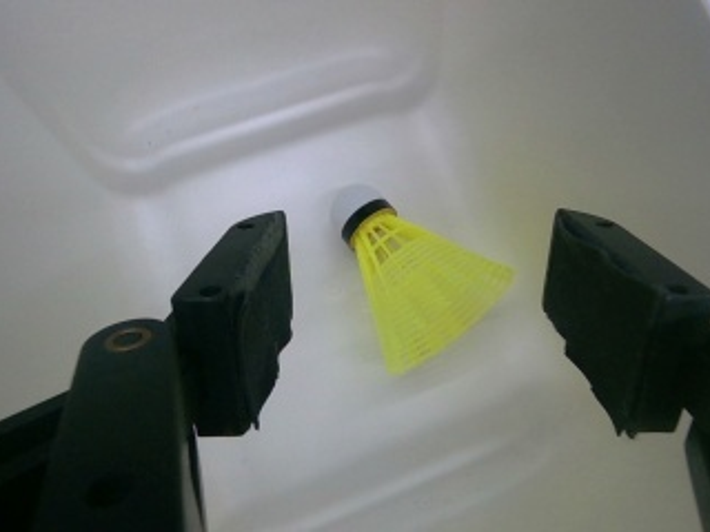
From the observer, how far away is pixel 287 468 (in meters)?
0.214

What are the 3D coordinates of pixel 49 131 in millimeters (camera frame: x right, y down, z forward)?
(-146, -65, 238)

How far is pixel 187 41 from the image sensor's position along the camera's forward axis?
0.745 ft

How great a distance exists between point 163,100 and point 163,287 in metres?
0.092

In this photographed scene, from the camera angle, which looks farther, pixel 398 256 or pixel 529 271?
pixel 529 271

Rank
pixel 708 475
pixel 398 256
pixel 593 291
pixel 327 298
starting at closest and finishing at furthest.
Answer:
pixel 708 475 < pixel 593 291 < pixel 398 256 < pixel 327 298

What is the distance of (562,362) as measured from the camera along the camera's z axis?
0.738 ft

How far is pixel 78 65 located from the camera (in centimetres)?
23.0

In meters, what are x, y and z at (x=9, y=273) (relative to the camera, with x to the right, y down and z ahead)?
(-0.157, 0.004, 0.227)

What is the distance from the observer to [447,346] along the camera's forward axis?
225mm

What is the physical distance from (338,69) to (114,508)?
0.780 feet

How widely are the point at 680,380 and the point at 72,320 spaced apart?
0.235 m

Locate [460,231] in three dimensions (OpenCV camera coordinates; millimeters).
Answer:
(53, -17, 237)

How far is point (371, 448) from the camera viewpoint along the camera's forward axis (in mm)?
216

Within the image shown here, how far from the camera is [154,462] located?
2.15 inches

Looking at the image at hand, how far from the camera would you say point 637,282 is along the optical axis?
0.075 metres

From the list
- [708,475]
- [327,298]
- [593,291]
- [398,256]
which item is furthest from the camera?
[327,298]

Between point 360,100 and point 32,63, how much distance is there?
0.498 feet

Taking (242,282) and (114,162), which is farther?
(114,162)

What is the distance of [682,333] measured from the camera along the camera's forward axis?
0.235 feet

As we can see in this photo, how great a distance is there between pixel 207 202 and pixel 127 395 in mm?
185

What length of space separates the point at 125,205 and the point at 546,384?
21.9cm
